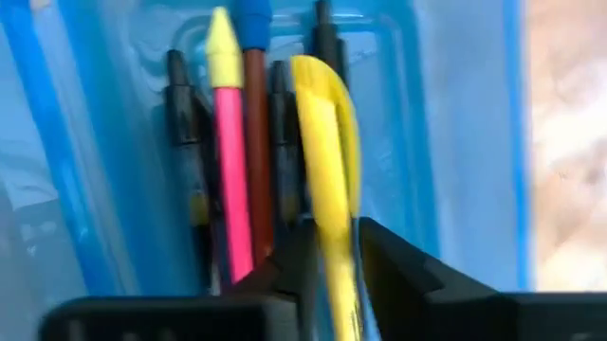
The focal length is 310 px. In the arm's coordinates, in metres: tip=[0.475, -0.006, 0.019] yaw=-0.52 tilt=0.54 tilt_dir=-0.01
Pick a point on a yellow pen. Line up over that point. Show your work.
Yellow pen: at (328, 170)
Spot straight below the gripper: (334, 227)
Offset right in the picture ≈ -0.010 m
Offset up in the picture ≈ 0.021 m
Picture right, in the arm's axes = (cos(yaw), sin(yaw)) = (cos(-0.52), sin(-0.52)) = (0.868, -0.497)
Picture up, in the arm's axes = (-sin(yaw), cos(yaw)) = (0.497, 0.868)
Move = offset right × picture right + offset up × picture up = -0.010 × (0.868, -0.497) + 0.021 × (0.497, 0.868) = (0.002, 0.023) m
Target = tip + move = (0.475, -0.006) + (0.002, 0.023) = (0.477, 0.017) m
Distance to move = √(0.002² + 0.023²) = 0.023 m
Lined up to begin with (within 0.02 m)? 0.023 ≥ 0.02, so no
